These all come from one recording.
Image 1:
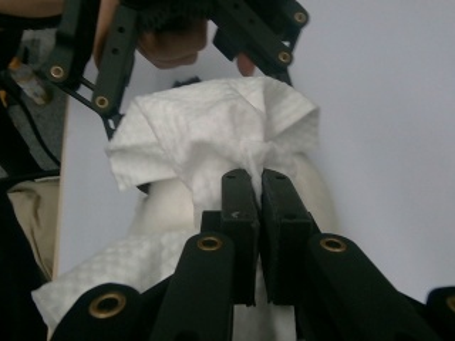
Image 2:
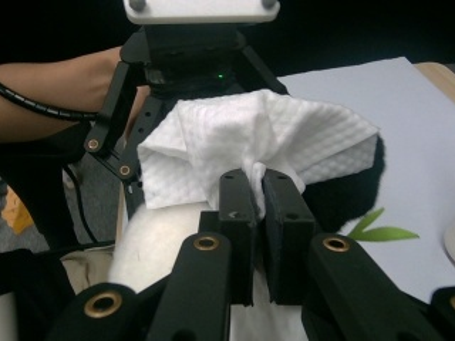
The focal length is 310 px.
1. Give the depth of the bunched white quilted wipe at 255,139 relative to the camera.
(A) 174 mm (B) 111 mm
(B) 111 mm
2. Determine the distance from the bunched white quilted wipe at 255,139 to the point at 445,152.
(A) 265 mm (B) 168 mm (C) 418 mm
(C) 418 mm
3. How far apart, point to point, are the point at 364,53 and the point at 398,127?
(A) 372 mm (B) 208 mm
(A) 372 mm
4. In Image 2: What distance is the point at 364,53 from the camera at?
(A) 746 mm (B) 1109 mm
(A) 746 mm
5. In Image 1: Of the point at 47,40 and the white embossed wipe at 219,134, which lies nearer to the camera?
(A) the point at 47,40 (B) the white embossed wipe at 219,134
(B) the white embossed wipe at 219,134
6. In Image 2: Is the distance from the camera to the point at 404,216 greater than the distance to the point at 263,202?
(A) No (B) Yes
(B) Yes
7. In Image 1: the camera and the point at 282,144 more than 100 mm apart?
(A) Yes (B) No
(A) Yes
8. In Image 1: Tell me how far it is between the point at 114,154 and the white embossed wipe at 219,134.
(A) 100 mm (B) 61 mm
(B) 61 mm
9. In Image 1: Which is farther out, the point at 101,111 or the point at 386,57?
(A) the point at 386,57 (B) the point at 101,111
(A) the point at 386,57
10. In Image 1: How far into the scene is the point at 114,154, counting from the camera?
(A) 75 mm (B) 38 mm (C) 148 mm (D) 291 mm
(C) 148 mm
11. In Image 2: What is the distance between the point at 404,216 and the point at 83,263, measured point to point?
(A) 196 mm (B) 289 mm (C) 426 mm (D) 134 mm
(C) 426 mm
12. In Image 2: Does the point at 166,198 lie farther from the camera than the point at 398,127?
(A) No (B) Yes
(A) No
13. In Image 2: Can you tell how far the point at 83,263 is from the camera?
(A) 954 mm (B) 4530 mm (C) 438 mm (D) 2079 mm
(C) 438 mm
